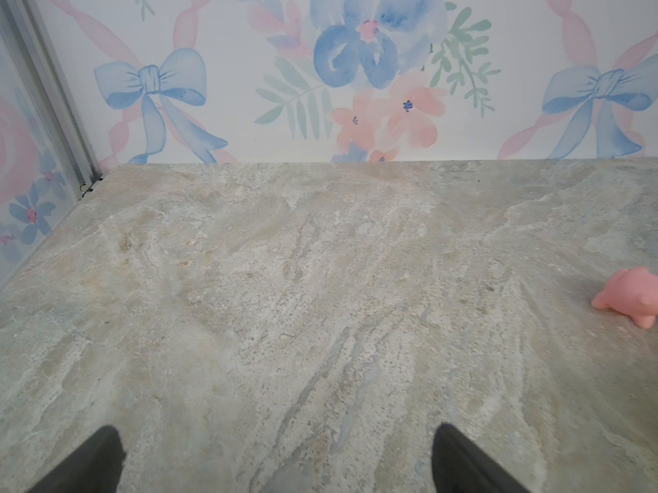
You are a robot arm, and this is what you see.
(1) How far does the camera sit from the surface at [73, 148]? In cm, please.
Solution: About 40.0 cm.
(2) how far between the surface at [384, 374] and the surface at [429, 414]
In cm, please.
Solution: Estimated: 3.2 cm.
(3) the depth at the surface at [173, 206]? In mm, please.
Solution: It's 353 mm away.
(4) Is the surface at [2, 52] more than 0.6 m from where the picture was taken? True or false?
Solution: false
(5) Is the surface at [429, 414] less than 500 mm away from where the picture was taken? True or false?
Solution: true
